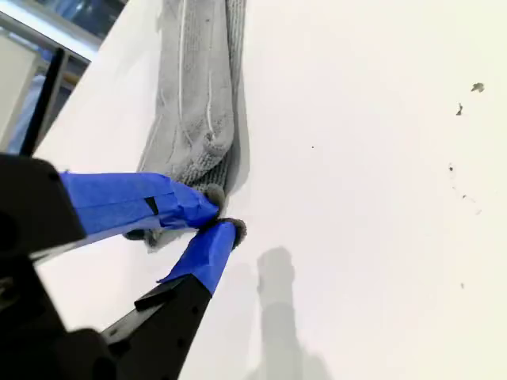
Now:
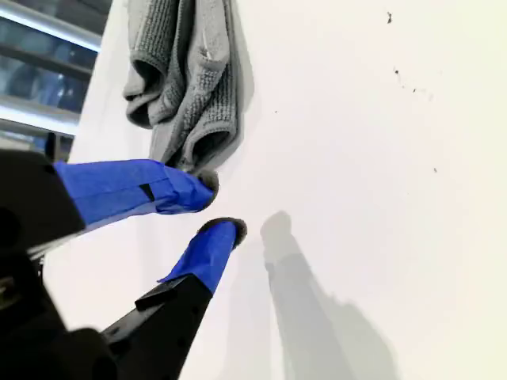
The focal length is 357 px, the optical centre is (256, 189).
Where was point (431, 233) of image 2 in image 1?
[437, 339]
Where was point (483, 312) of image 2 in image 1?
out of view
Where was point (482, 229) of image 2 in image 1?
[486, 357]
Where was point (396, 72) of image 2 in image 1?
[450, 169]
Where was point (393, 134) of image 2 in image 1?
[428, 227]
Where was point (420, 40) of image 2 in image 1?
[484, 148]
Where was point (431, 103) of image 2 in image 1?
[476, 215]
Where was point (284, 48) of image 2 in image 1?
[342, 89]
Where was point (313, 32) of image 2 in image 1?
[376, 87]
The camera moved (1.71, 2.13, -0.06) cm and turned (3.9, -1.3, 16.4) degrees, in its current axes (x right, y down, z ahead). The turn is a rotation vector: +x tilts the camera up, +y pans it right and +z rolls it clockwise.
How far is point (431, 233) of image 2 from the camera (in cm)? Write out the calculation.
In image 1: (437, 339)
Lens distortion: small
Without the rotation = (437, 339) rotated by (-3.9, 1.3, -16.4) degrees = (492, 309)
Disparity in y = 309 - 233 = 76 px
Pixels from centre = 309 - 189 = 120 px
Depth = (focal length * move down - pixels from centre * move ahead) / disparity = (357 * 2.13 - 120 * (-0.06)) / 76 = (760.41 - (-7.2)) / 76 = 767.61 / 76 = 10.1 cm
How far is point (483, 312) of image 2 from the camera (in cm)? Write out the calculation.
In image 1: out of view, so can't triangulate
Depth ≈ 8.8 cm
